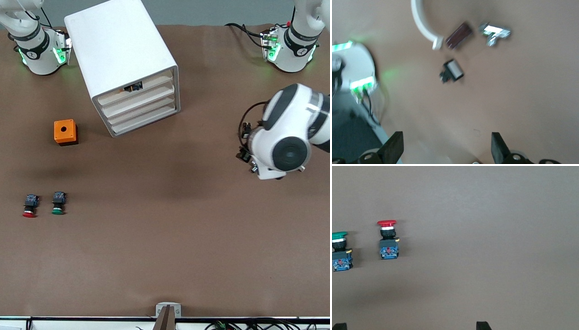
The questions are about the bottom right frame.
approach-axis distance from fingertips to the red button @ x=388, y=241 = 27 cm
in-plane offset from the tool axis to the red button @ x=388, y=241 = 6 cm left and 4 cm up
